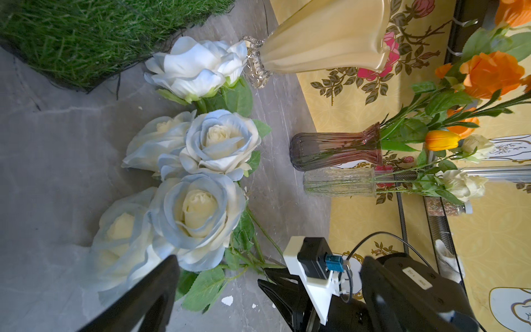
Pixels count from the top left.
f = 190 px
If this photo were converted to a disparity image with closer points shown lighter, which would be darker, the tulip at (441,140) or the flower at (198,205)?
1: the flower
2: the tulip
2
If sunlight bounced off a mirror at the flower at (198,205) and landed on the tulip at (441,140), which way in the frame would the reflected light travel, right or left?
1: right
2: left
1
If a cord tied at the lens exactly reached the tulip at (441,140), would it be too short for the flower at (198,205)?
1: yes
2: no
2
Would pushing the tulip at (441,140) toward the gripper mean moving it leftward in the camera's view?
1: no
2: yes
2
